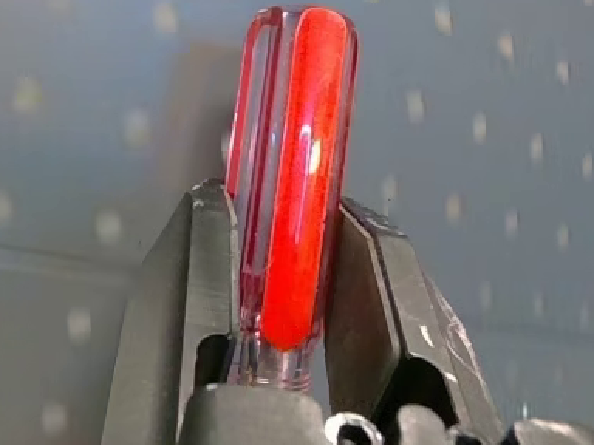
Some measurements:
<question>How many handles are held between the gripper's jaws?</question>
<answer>Just one.</answer>
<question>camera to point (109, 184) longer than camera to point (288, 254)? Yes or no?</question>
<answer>Yes.</answer>
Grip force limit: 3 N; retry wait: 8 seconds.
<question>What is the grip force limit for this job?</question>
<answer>3 N</answer>
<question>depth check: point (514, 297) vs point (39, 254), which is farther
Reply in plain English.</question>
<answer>Of the two, point (514, 297) and point (39, 254), the farther is point (514, 297).</answer>
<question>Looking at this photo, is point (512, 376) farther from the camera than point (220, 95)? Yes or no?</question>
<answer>Yes.</answer>
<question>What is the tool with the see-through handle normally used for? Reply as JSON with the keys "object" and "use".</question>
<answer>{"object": "screwdriver", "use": "turning screws"}</answer>
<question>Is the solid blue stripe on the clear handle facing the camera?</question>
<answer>The stripe on the clear handle is red, not blue.</answer>
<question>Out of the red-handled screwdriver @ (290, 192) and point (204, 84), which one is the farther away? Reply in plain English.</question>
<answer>Between the red-handled screwdriver @ (290, 192) and point (204, 84), the object deeper in the scene is point (204, 84).</answer>
